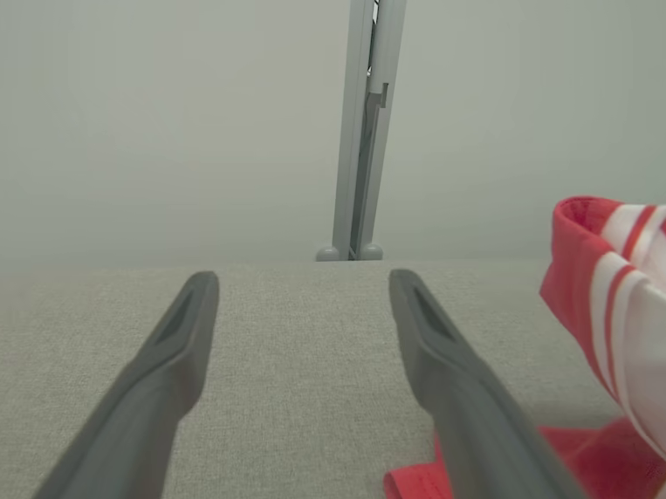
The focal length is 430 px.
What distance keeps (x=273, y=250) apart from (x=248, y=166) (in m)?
0.150

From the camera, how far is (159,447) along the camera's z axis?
0.068 m

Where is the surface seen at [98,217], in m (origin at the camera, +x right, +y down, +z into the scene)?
(-0.361, -0.048, 0.641)

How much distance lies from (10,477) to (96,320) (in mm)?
130

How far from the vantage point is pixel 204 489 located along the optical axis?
0.204m

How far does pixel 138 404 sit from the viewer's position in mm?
67

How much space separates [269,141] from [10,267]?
0.466 meters

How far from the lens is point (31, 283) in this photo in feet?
1.197

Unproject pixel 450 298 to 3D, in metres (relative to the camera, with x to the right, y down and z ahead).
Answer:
(0.098, 0.041, 0.370)

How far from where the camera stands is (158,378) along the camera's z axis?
72 millimetres

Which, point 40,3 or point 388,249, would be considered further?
point 388,249

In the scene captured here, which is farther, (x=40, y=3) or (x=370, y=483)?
(x=40, y=3)

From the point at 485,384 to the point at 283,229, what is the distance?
633 mm

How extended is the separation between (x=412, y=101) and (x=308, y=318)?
16.76 inches

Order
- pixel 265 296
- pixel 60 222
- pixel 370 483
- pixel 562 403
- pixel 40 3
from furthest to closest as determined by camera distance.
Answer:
1. pixel 60 222
2. pixel 40 3
3. pixel 265 296
4. pixel 562 403
5. pixel 370 483

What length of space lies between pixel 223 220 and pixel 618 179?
2.150 ft

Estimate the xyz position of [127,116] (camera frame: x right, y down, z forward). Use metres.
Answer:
(-0.287, -0.185, 0.573)

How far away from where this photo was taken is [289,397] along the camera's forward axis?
10.16 inches

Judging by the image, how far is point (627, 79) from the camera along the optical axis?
0.647 metres

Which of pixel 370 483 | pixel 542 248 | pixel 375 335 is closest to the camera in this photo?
pixel 370 483

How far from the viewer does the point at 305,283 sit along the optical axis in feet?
1.262

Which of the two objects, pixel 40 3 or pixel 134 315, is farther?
pixel 40 3

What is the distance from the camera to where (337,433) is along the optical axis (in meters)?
0.238
